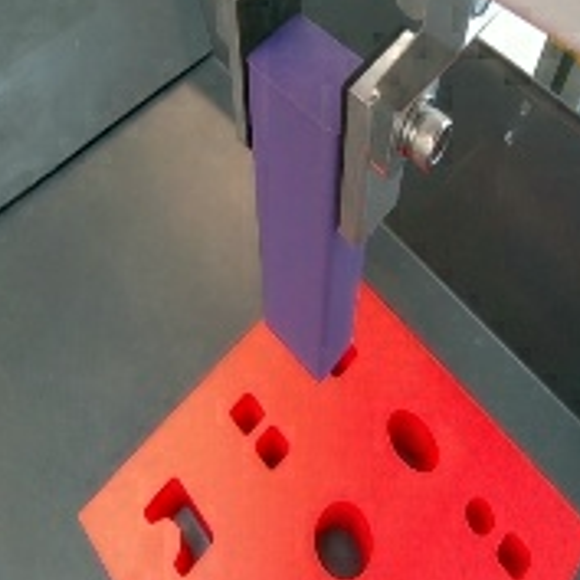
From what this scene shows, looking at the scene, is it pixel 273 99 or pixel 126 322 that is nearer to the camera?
pixel 273 99

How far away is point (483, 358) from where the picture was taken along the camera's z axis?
424 mm

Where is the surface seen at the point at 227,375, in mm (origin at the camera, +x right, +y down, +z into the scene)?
(-44, 45, 360)

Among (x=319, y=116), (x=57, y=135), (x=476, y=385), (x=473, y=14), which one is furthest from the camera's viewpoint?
(x=57, y=135)

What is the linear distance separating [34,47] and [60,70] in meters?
0.027

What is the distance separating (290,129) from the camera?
0.131 m

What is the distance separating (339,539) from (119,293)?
23.7 centimetres

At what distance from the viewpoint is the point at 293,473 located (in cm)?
33.3

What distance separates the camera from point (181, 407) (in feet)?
1.144

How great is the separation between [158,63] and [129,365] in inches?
10.22

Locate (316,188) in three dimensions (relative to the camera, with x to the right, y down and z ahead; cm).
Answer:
(0.7, -2.0, 13.5)

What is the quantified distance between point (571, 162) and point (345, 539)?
0.242 meters

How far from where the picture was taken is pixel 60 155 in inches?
19.49

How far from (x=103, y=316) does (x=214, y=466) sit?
163mm

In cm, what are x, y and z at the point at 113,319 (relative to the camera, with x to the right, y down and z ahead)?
(-15.0, 1.9, 43.1)

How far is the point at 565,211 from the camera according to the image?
0.348 m

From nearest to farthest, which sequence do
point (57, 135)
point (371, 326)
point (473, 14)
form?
1. point (473, 14)
2. point (371, 326)
3. point (57, 135)

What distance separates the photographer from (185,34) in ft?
1.804

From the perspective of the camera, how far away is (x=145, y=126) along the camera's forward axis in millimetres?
523

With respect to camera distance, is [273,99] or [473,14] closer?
[473,14]

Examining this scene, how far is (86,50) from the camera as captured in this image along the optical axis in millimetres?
503

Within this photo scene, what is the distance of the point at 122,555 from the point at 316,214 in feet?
0.794

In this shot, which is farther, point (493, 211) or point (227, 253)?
point (227, 253)
